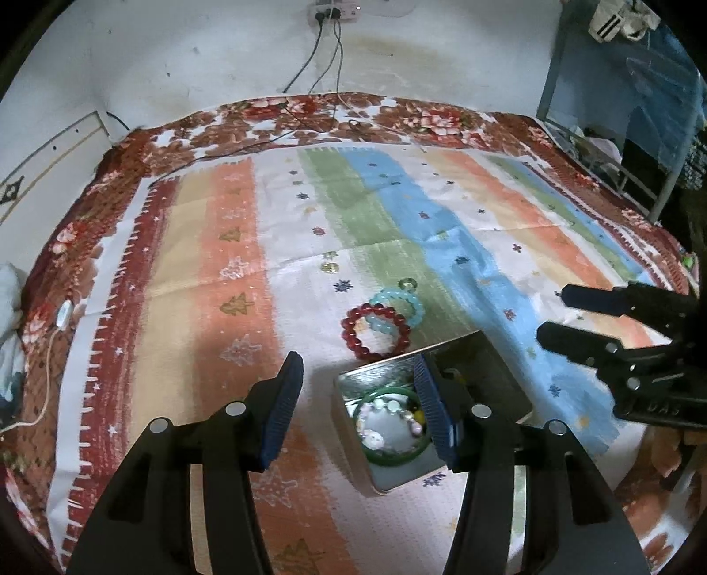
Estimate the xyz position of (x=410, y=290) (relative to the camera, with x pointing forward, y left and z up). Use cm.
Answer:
(34.0, -6.7, 0.2)

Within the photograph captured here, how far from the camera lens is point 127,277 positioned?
0.999 ft

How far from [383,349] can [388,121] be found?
34.08 inches

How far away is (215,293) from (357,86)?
1005 millimetres

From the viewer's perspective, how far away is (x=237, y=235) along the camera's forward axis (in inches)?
14.93

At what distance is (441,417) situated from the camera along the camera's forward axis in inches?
3.08

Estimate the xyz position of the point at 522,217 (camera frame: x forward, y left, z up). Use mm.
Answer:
(514, -370, 167)

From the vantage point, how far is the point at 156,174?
51.7cm

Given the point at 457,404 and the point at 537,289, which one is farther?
the point at 537,289

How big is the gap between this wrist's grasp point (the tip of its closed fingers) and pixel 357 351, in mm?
147

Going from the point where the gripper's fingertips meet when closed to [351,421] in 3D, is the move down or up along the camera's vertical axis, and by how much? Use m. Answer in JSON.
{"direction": "down", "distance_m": 0.048}

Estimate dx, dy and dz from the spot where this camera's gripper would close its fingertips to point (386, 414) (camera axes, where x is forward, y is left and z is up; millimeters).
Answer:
(99, -27, -77)

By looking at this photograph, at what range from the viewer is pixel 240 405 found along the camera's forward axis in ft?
0.250

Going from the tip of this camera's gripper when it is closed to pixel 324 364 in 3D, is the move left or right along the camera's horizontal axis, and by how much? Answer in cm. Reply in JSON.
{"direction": "left", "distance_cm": 3.3}

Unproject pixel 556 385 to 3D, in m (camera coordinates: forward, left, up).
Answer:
(0.253, -0.243, -0.113)

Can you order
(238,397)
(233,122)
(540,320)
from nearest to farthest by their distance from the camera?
1. (238,397)
2. (540,320)
3. (233,122)

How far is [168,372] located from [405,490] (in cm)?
25.8

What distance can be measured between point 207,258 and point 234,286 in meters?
0.078

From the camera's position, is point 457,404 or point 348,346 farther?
point 348,346

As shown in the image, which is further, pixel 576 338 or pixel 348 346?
pixel 348 346

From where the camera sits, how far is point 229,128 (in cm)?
67.9

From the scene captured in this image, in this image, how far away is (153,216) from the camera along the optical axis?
15.99 inches

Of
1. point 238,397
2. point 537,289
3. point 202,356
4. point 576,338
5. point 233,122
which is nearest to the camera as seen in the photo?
point 576,338

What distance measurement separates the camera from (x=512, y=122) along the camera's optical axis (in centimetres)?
93.5

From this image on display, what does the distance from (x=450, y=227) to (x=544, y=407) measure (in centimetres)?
31.9

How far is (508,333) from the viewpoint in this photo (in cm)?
29.6

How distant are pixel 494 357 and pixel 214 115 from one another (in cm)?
107.9
